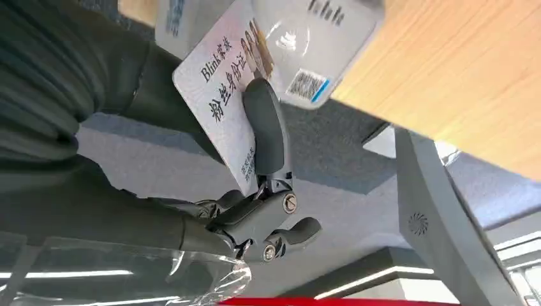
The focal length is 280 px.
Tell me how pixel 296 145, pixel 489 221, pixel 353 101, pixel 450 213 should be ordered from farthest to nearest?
pixel 489 221 > pixel 296 145 > pixel 450 213 > pixel 353 101

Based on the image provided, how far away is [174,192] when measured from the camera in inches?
68.06

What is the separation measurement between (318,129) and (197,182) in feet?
2.578

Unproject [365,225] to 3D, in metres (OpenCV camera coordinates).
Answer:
(0.845, 0.639, 2.470)

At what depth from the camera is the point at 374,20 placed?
16.2 centimetres

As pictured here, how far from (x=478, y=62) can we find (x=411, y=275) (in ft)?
10.629

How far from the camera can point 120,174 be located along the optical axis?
5.018 feet

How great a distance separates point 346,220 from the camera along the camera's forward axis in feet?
7.636

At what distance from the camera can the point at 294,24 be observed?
0.542 ft

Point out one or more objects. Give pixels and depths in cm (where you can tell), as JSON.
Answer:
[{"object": "card", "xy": [224, 95]}, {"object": "sensor", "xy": [319, 44], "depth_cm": 17.2}]

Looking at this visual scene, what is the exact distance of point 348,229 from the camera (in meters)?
2.508

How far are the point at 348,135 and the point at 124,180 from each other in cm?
127.5

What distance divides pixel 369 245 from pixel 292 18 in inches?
122.94

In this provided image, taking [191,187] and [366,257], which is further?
[366,257]

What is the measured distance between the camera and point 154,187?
65.46 inches

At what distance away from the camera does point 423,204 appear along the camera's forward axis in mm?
1129

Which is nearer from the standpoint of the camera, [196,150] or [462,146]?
[462,146]

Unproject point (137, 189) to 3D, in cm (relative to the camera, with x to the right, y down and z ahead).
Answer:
(-80.7, 21.0, 166.1)
